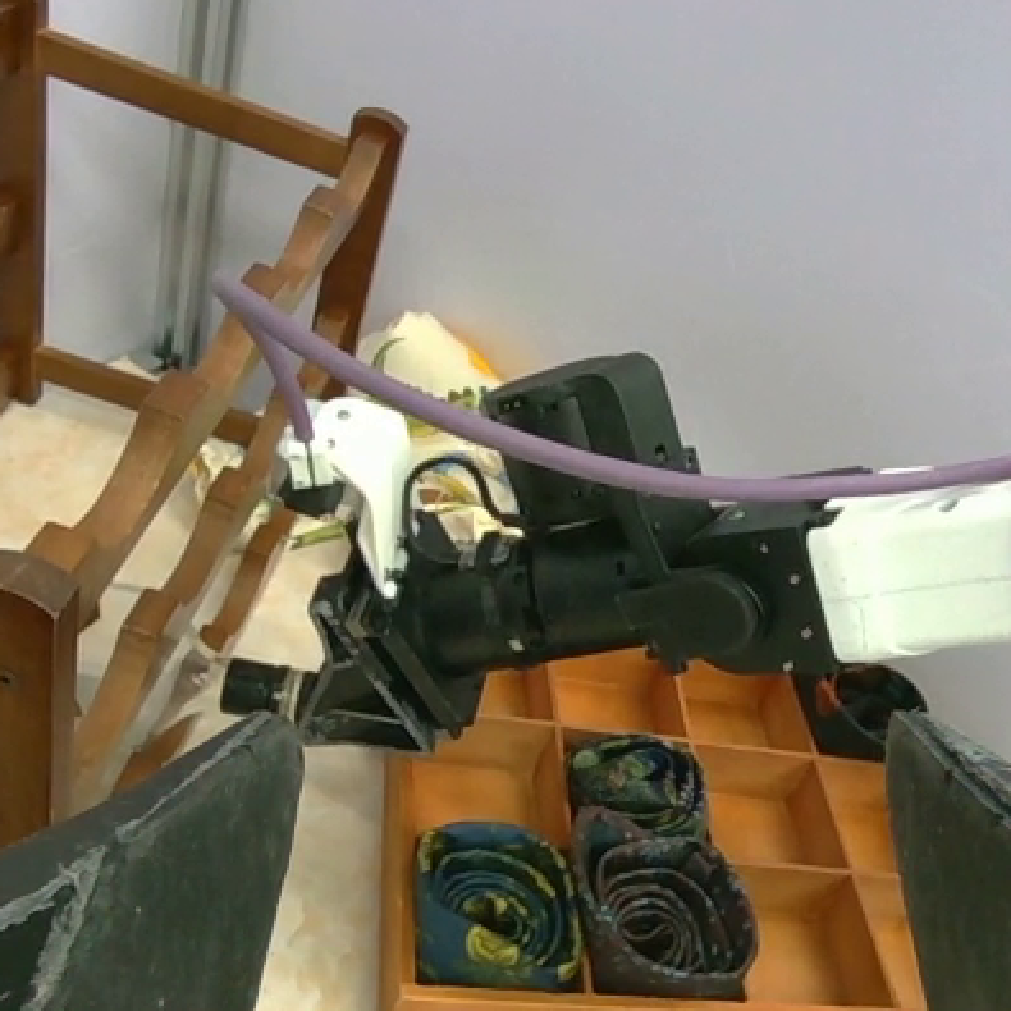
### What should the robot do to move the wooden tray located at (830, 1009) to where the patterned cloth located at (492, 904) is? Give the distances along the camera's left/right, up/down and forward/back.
16.7cm to the left, 5.5cm up, 0.8cm back

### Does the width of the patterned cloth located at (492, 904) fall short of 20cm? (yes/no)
yes

